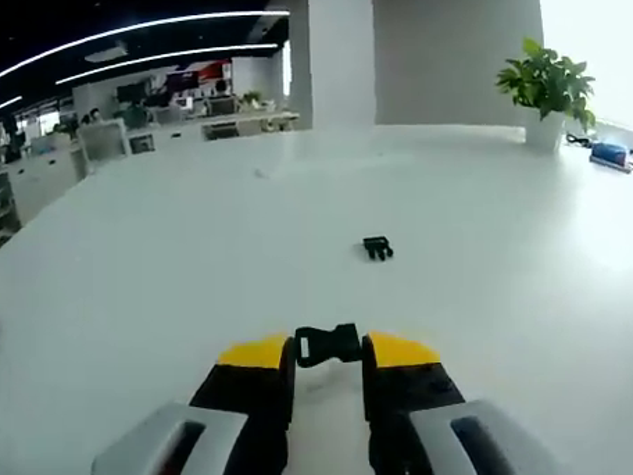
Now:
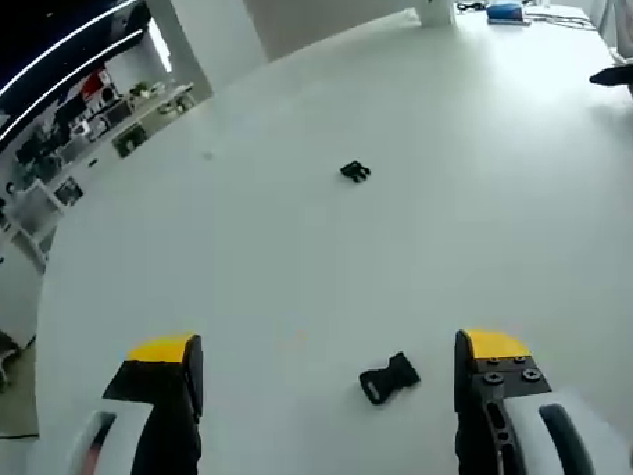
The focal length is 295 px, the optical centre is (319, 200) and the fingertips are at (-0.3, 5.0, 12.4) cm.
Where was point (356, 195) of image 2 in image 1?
[366, 270]
